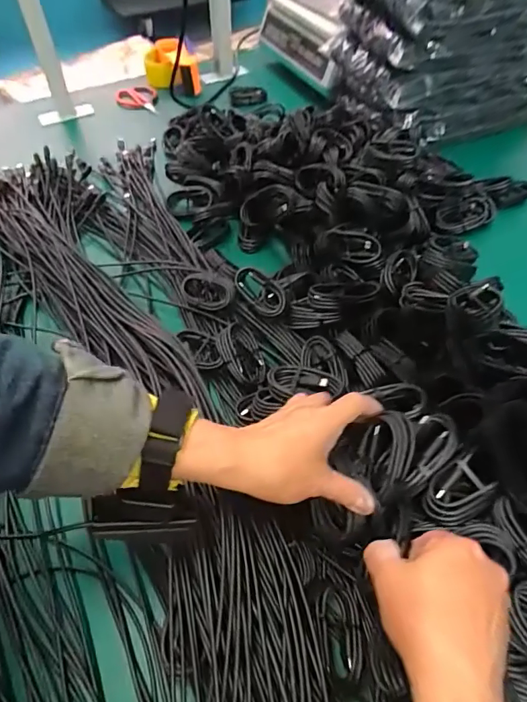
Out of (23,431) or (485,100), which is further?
(485,100)

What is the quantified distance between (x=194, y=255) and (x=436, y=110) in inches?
18.77

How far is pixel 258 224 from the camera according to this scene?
0.671m

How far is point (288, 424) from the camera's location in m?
0.329

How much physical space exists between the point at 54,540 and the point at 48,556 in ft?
0.048

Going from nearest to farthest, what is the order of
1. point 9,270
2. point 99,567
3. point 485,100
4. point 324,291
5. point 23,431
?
point 23,431, point 99,567, point 324,291, point 9,270, point 485,100

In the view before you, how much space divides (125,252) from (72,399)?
446mm

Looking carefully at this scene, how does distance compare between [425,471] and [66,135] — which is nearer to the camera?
[425,471]

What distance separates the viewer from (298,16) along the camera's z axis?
3.037 feet

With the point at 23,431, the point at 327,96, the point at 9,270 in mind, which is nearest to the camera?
the point at 23,431

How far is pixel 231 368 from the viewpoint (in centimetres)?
49.0

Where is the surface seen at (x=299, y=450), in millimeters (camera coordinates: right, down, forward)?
(25, 69, 316)

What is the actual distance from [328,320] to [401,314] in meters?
0.081

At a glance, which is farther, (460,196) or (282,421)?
(460,196)

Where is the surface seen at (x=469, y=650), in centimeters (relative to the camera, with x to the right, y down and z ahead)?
(10.7, 15.6, 23.6)

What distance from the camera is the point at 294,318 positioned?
1.706 ft

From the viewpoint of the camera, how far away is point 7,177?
72.6cm

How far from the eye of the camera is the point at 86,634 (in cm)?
37.1

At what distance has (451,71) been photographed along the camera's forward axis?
74.4cm

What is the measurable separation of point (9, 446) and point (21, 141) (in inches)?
37.48

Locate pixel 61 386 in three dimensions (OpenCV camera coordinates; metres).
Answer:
(-0.118, 0.021, 0.269)

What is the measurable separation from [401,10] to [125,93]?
0.567 metres

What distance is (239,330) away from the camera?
0.514 meters
